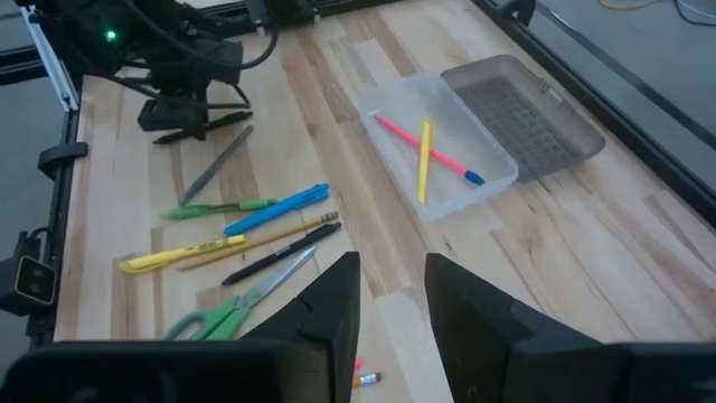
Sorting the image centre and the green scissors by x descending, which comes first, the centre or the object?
the centre

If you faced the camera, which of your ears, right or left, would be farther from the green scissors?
left

